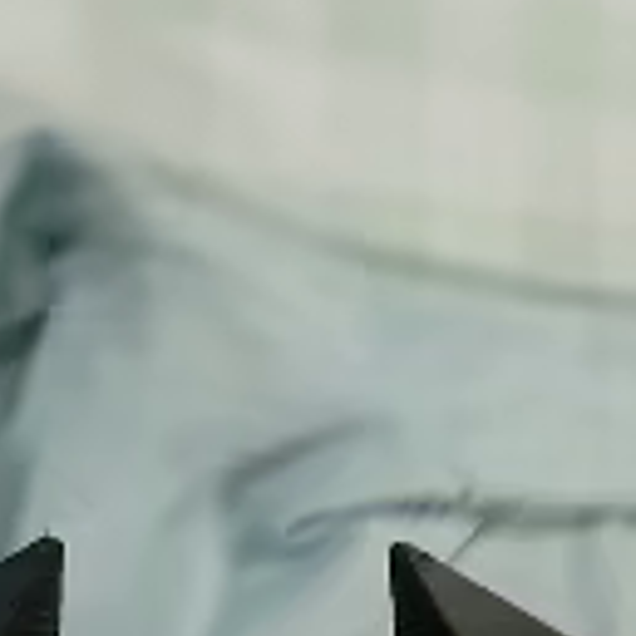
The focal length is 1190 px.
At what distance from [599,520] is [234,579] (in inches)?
5.80

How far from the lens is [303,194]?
1.123ft

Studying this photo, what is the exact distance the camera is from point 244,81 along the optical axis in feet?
1.08

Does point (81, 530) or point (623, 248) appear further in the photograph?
point (623, 248)

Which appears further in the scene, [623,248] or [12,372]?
[623,248]

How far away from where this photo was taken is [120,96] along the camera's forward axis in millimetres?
309

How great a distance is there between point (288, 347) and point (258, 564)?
2.48 inches

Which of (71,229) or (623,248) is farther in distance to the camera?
(623,248)

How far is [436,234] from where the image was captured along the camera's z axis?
37.1cm

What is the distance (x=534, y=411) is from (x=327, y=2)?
0.15 metres

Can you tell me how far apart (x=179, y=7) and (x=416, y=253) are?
103 mm

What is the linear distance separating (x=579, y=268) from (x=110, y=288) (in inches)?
6.82

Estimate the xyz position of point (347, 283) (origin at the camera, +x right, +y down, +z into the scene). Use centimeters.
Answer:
(0.9, -1.0, 35.2)

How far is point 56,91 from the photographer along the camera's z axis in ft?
0.98

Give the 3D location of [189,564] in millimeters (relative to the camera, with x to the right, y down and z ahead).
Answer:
(-35, 68, 323)

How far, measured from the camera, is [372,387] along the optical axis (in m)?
0.36

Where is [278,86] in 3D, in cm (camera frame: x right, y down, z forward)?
(-1.1, -6.5, 33.7)

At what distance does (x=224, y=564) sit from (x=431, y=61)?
0.538 feet

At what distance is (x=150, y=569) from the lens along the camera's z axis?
12.44 inches

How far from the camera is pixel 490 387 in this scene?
0.39 metres

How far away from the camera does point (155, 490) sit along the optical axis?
1.038ft
